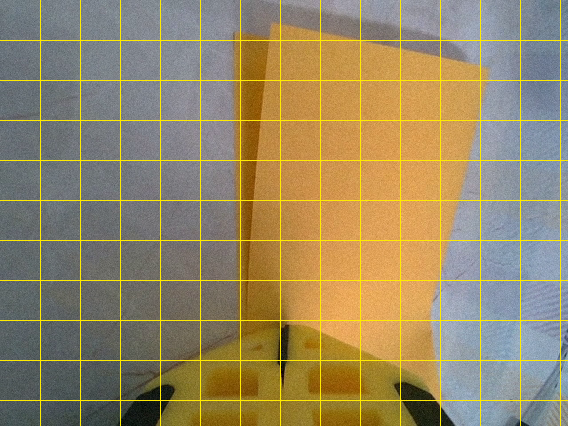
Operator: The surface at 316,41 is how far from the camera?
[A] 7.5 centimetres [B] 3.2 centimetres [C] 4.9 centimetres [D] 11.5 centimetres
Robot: [A] 7.5 centimetres
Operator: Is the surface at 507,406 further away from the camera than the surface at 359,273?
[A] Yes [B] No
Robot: [A] Yes
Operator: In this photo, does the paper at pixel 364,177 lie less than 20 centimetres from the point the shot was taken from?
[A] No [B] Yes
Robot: [B] Yes
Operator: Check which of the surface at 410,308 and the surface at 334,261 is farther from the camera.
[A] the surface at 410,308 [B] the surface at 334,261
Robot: [A] the surface at 410,308
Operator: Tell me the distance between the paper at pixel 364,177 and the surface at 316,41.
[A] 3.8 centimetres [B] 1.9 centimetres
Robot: [A] 3.8 centimetres
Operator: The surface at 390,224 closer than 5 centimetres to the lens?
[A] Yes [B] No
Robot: [B] No
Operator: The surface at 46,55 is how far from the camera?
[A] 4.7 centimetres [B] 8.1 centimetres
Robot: [A] 4.7 centimetres
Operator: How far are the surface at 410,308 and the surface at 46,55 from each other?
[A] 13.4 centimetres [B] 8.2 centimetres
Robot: [A] 13.4 centimetres
